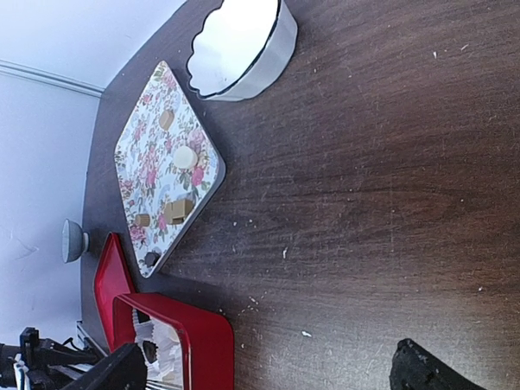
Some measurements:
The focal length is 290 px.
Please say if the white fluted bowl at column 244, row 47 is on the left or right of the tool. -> left
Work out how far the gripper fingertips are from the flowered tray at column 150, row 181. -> about 14.9 in
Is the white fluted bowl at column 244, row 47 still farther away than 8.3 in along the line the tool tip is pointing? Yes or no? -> yes
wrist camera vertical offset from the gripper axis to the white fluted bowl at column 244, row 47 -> up 5.2 in
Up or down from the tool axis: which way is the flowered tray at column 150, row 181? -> down
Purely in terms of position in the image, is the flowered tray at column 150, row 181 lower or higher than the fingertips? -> higher
